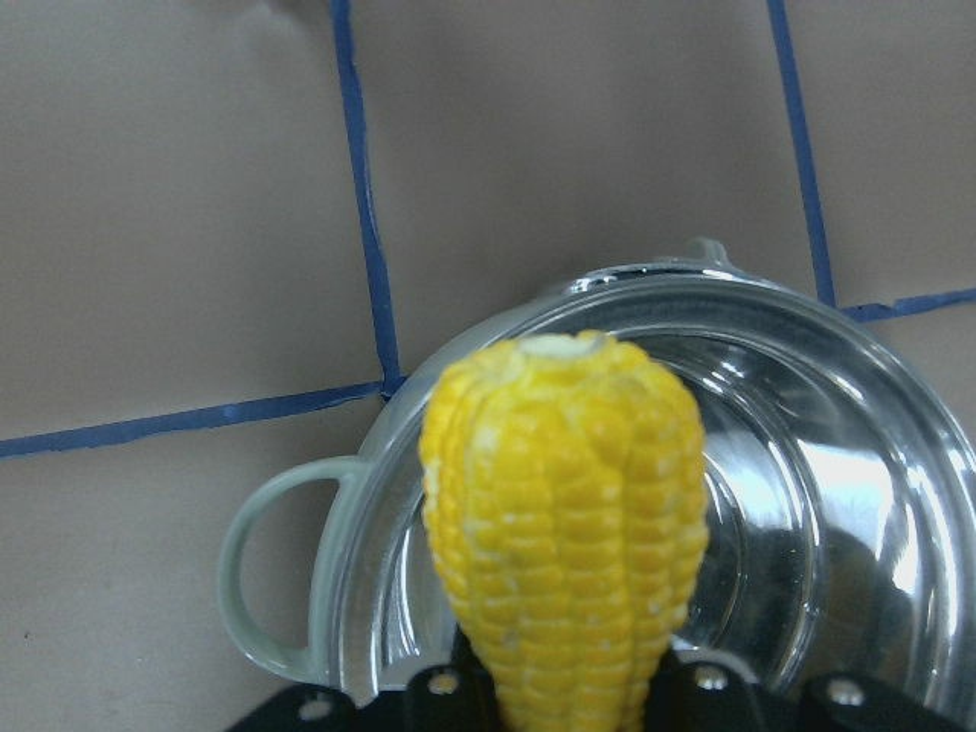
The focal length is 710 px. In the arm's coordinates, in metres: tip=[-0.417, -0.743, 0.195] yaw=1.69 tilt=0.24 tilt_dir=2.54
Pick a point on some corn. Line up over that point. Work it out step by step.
Corn: pixel (560, 441)
Where the gripper would land: (547, 622)
Gap right in the image ≈ -0.006 m
Gap up in the image ≈ 0.043 m
Image right, in the arm's axes = (cos(yaw), sin(yaw)) = (cos(1.69), sin(1.69)) = (-0.119, 0.993)
Image up, in the arm's axes = (-sin(yaw), cos(yaw)) = (-0.993, -0.119)
Move = gap right * image right + gap up * image up = -0.006 * (-0.119, 0.993) + 0.043 * (-0.993, -0.119) = (-0.042, -0.011) m
Goal = tip + move = (-0.417, -0.743) + (-0.042, -0.011) = (-0.459, -0.754) m
Length of the move = sqrt((-0.042)^2 + (-0.011)^2) = 0.043 m
Lined up before moving (within 0.02 m)? 0.043 >= 0.02, so no
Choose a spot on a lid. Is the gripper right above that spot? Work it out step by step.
Lid: pixel (839, 568)
Where the gripper would land: (547, 622)
Gap right in the image ≈ 0.159 m
Gap up in the image ≈ -0.023 m, ignoring height (the point only appears above the landing spot because of the viewpoint)
Image right, in the arm's axes = (cos(yaw), sin(yaw)) = (cos(1.69), sin(1.69)) = (-0.119, 0.993)
Image up, in the arm's axes = (-sin(yaw), cos(yaw)) = (-0.993, -0.119)
Move = gap right * image right + gap up * image up = 0.159 * (-0.119, 0.993) + (-0.023) * (-0.993, -0.119) = (0.004, 0.161) m
Goal = tip + move = (-0.417, -0.743) + (0.004, 0.161) = (-0.413, -0.582) m
Length of the move = sqrt(0.004^2 + 0.161^2) = 0.161 m
Lined up (within 0.02 m)? 0.161 >= 0.02, so no
